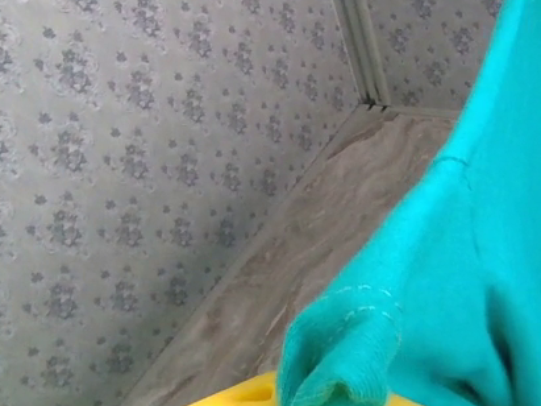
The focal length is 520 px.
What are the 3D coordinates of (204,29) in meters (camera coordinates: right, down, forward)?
(-0.087, -0.230, 0.693)

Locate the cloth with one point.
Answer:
(523, 233)

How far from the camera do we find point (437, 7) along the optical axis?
820mm

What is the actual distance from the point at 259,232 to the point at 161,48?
12.47 inches

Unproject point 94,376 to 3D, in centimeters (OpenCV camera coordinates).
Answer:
(-22.3, 21.9, 65.8)

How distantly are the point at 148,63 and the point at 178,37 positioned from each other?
0.192ft

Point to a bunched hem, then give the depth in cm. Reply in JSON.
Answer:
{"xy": [345, 373], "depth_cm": 6.4}

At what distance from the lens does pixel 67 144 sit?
0.579 meters

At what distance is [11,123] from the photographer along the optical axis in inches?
20.82

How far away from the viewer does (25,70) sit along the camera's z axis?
0.531 m

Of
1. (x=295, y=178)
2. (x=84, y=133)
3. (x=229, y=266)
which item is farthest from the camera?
(x=295, y=178)

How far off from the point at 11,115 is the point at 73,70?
0.083 meters

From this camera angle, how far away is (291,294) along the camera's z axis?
0.706 metres

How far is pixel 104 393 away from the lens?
67.3cm

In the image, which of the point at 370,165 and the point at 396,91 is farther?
the point at 396,91

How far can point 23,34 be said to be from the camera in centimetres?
52.3

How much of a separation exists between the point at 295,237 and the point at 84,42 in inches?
15.47

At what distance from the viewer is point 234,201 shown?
79.6cm

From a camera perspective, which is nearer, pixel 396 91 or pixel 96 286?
pixel 96 286
